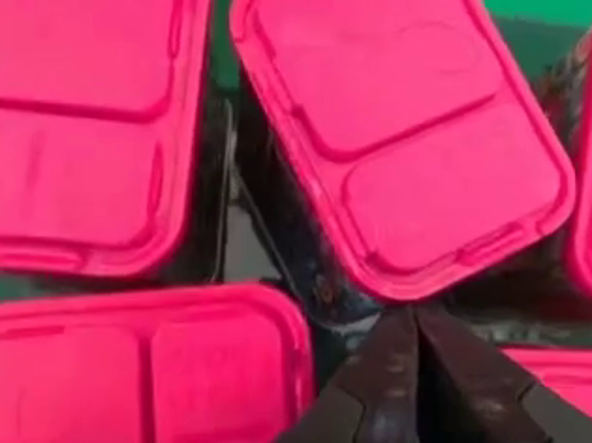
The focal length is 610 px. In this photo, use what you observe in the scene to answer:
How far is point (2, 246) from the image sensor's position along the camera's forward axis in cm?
10.2

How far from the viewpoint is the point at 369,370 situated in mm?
75

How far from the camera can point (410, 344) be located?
8.4cm

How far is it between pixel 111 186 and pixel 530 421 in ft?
0.24

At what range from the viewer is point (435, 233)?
0.10 metres

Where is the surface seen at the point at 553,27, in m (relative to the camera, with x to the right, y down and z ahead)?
(0.090, -0.068, 0.204)

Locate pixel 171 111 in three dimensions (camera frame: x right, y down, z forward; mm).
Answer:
(-20, -18, 106)

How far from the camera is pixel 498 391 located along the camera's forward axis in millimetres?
69

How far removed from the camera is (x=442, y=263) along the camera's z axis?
0.10 metres

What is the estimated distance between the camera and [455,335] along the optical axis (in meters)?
0.09

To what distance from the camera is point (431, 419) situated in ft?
0.28

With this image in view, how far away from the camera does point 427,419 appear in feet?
0.29

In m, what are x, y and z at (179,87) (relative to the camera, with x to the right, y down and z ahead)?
(-0.019, -0.023, 0.106)
